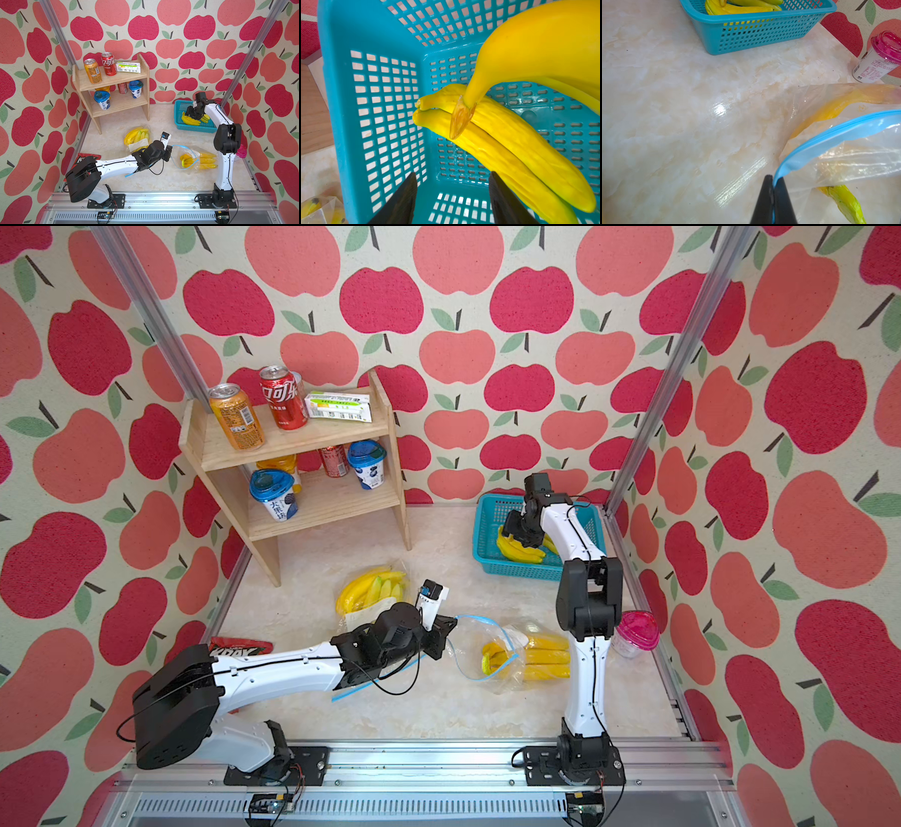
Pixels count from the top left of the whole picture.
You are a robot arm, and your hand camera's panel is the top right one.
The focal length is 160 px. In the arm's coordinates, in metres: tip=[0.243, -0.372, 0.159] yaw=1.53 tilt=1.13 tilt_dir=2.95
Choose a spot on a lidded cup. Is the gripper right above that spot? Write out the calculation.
Lidded cup: at (879, 61)
Where the gripper would land: (740, 201)
Offset right in the image ≈ 0.283 m
Offset up in the image ≈ 0.261 m
Image right, in the arm's axes = (cos(yaw), sin(yaw)) = (cos(1.53), sin(1.53)) = (0.041, 0.999)
Image up, in the arm's axes = (-sin(yaw), cos(yaw)) = (-0.999, 0.041)
Move = offset right × image right + offset up × image up = 0.283 × (0.041, 0.999) + 0.261 × (-0.999, 0.041) = (-0.249, 0.293) m
New position = tip + move = (0.243, -0.372) + (-0.249, 0.293) = (-0.006, -0.079) m
Distance to move = √((-0.249)² + 0.293²) = 0.385 m
Lined up (within 0.02 m)? 0.385 ≥ 0.02, so no
